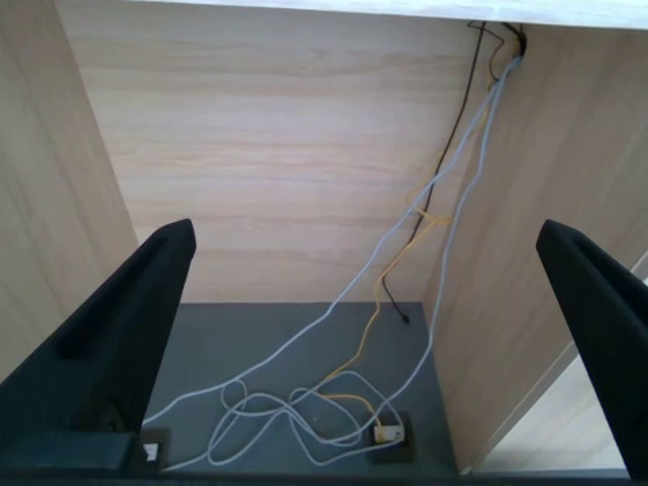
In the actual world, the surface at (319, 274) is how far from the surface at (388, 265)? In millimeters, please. 171
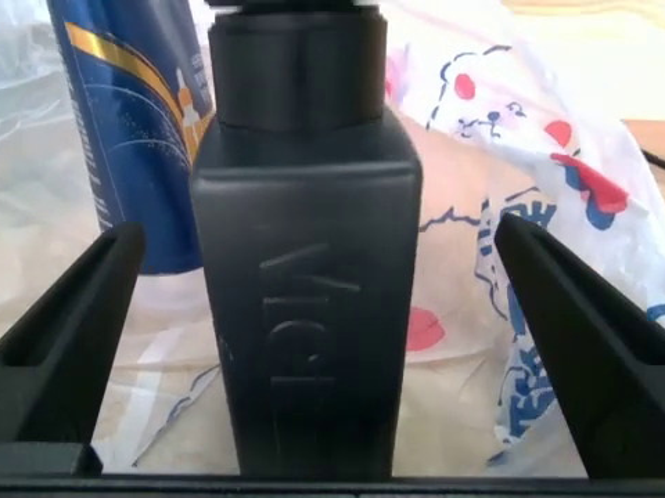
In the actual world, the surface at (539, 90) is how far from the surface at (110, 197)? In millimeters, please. 169
